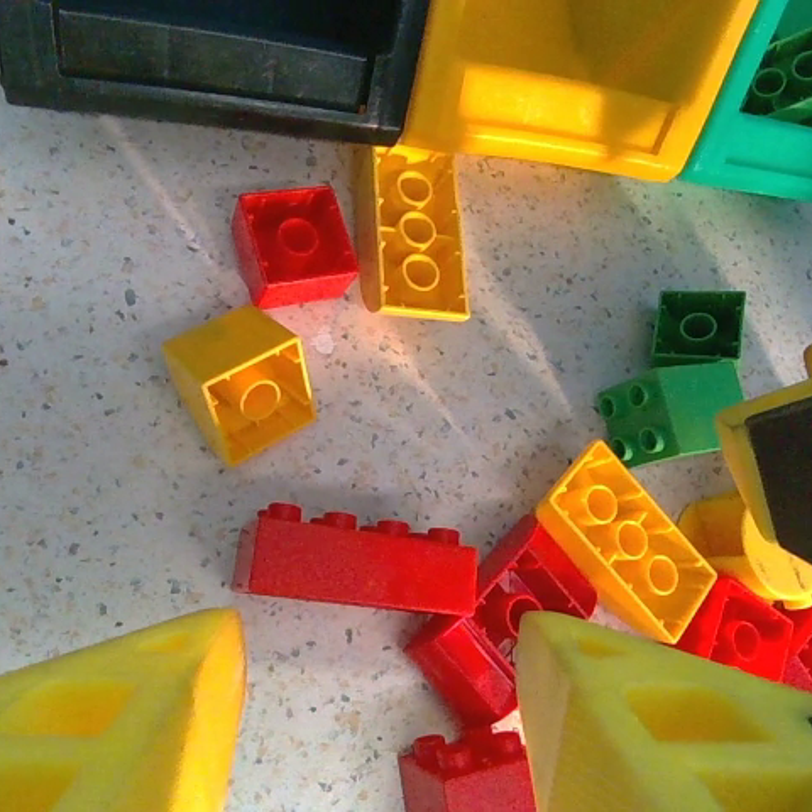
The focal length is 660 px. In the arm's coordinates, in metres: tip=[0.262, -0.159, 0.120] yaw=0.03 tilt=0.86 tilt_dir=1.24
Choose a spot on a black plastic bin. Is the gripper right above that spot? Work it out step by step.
Black plastic bin: pixel (320, 68)
Where the gripper would land: (242, 632)
Error right in the picture ≈ 0.005 m
Error up in the picture ≈ 0.167 m
Picture right, in the arm's axes = (cos(yaw), sin(yaw)) = (cos(0.03), sin(0.03)) = (1.000, 0.030)
Picture up, in the arm's axes = (-sin(yaw), cos(yaw)) = (-0.030, 1.000)
Move = error right × picture right + error up × picture up = 0.005 × (1.000, 0.030) + 0.167 × (-0.030, 1.000) = (0.000, 0.167) m
Goal = tip + move = (0.262, -0.159) + (0.000, 0.167) = (0.262, 0.008) m
Length of the move = √(0.000² + 0.167²) = 0.167 m
Lined up (within 0.02 m)? 0.167 ≥ 0.02, so no
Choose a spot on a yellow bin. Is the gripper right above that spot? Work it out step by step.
Yellow bin: pixel (625, 97)
Where the gripper would land: (242, 632)
Error right in the picture ≈ 0.119 m
Error up in the picture ≈ 0.187 m
Picture right, in the arm's axes = (cos(yaw), sin(yaw)) = (cos(0.03), sin(0.03)) = (1.000, 0.030)
Picture up, in the arm's axes = (-sin(yaw), cos(yaw)) = (-0.030, 1.000)
Move = error right × picture right + error up × picture up = 0.119 × (1.000, 0.030) + 0.187 × (-0.030, 1.000) = (0.113, 0.191) m
Goal = tip + move = (0.262, -0.159) + (0.113, 0.191) = (0.375, 0.032) m
Length of the move = √(0.113² + 0.191²) = 0.222 m
Lined up (within 0.02 m)? 0.222 ≥ 0.02, so no
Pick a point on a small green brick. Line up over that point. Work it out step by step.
Small green brick: pixel (658, 415)
Where the gripper would land: (242, 632)
Error right in the picture ≈ 0.135 m
Error up in the picture ≈ 0.072 m
Picture right, in the arm's axes = (cos(yaw), sin(yaw)) = (cos(0.03), sin(0.03)) = (1.000, 0.030)
Picture up, in the arm's axes = (-sin(yaw), cos(yaw)) = (-0.030, 1.000)
Move = error right × picture right + error up × picture up = 0.135 × (1.000, 0.030) + 0.072 × (-0.030, 1.000) = (0.133, 0.076) m
Goal = tip + move = (0.262, -0.159) + (0.133, 0.076) = (0.395, -0.083) m
Length of the move = √(0.133² + 0.076²) = 0.153 m
Lined up before the move (within 0.02 m)? 0.153 ≥ 0.02, so no
